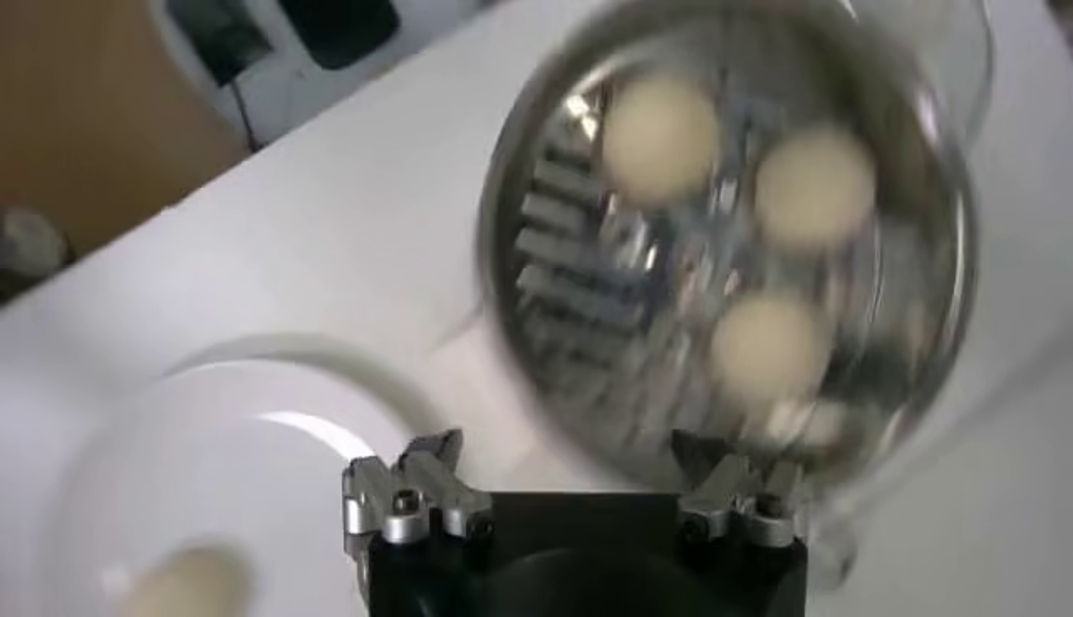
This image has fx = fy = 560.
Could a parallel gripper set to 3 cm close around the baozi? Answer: no
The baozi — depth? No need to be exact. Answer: 35 cm
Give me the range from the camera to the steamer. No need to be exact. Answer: 35 cm
